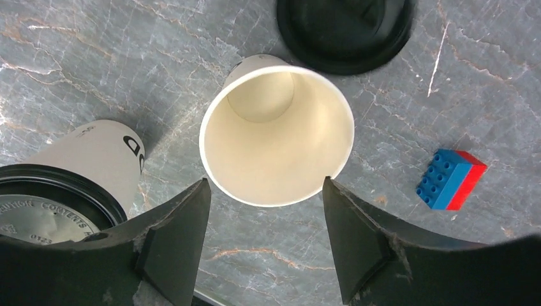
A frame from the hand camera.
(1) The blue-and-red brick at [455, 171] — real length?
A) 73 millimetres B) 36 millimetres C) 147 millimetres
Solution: A
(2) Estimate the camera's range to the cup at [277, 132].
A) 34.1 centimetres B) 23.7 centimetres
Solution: B
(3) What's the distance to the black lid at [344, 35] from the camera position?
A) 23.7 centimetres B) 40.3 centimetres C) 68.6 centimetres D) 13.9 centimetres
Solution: A
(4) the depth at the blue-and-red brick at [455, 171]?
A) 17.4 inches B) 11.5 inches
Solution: B
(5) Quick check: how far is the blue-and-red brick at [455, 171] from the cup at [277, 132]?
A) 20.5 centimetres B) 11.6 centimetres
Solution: A
